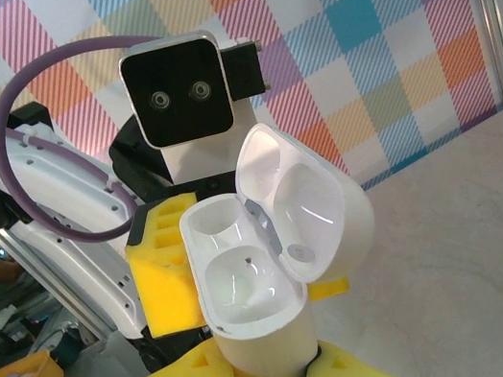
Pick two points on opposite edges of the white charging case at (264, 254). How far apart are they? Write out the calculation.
Real size ~ 4.4 cm
Edge pixels: (219, 345), (315, 152)
Size in the image = sqrt((315 - 219)**2 + (345 - 152)**2) = 216 px
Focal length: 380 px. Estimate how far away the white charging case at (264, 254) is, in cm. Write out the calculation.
Distance from the camera = focal length * real size / size in the image = 380 * 4.4 / 216 = 7.7 cm
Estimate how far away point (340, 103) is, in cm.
75.5
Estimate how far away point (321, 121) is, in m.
0.76
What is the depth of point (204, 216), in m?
0.11
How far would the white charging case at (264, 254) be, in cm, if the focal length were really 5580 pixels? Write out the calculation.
Distance from the camera = focal length * real size / size in the image = 5580 * 4.4 / 216 = 113.7 cm
